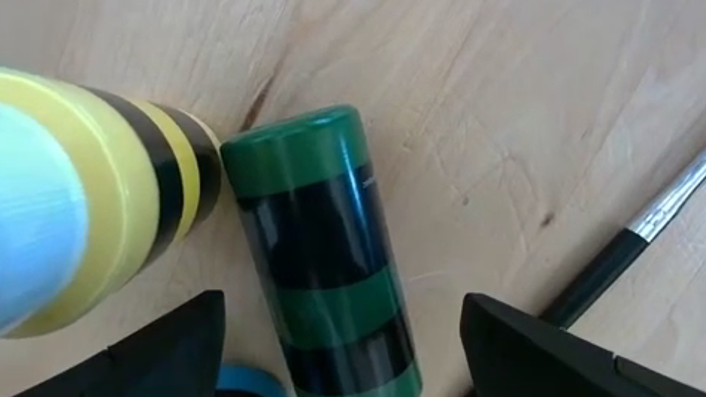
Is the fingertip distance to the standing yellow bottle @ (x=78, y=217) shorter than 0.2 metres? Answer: Yes.
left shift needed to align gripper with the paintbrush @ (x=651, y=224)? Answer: No.
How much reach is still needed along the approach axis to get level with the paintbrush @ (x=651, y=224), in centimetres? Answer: Around 2.9 centimetres.
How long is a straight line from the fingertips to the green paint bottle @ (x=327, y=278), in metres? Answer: Around 0.009 metres.
